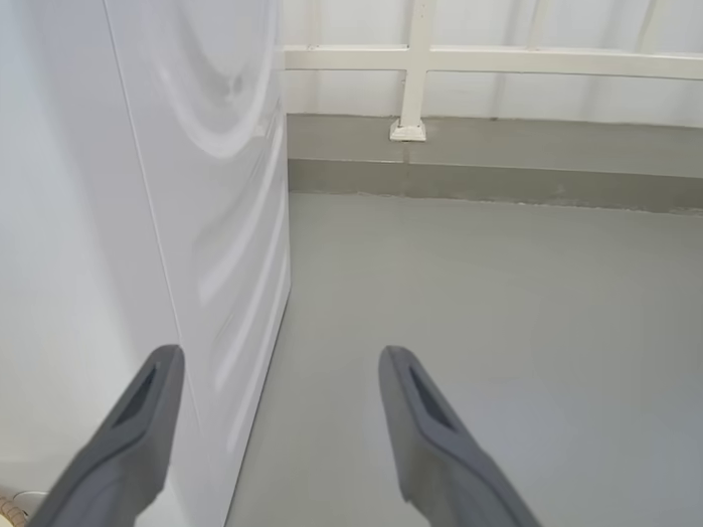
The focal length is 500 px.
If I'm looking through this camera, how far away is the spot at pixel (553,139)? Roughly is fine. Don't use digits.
forty-one inches
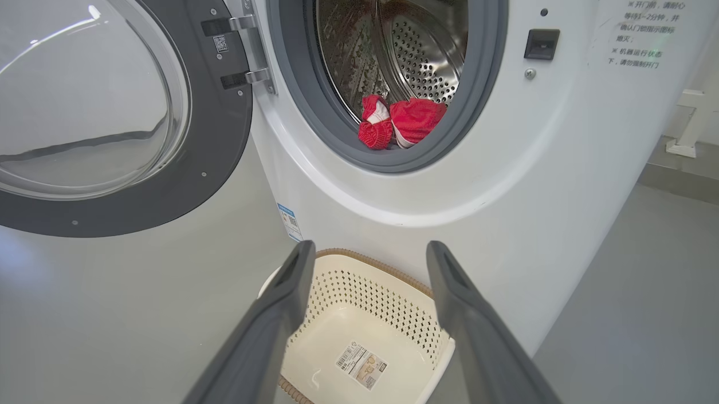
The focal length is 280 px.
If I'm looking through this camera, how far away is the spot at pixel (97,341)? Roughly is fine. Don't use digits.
twenty-one inches
